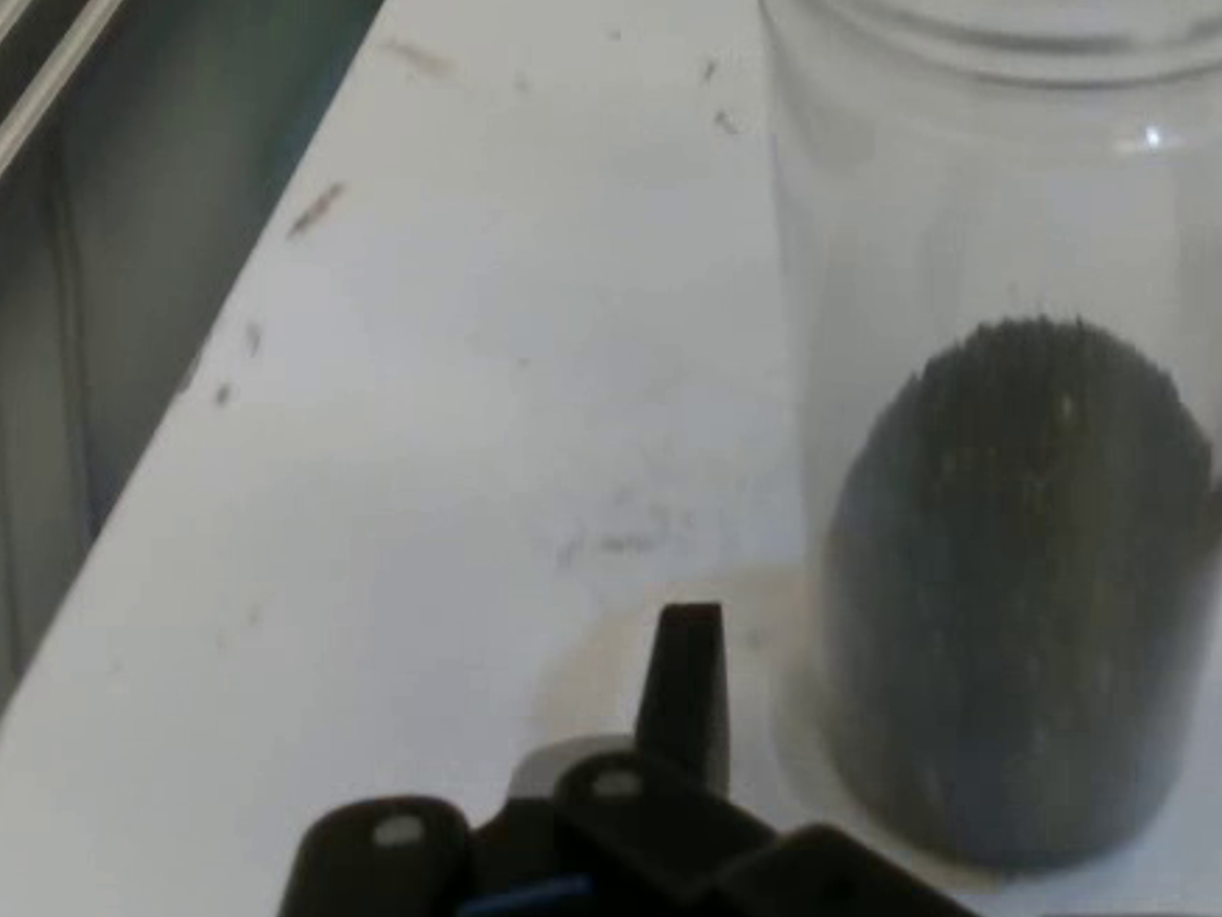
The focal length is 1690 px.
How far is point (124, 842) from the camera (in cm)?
29.9
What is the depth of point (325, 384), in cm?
36.6
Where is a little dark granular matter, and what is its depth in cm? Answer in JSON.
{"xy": [1030, 526], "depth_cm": 21.5}
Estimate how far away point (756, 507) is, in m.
0.335
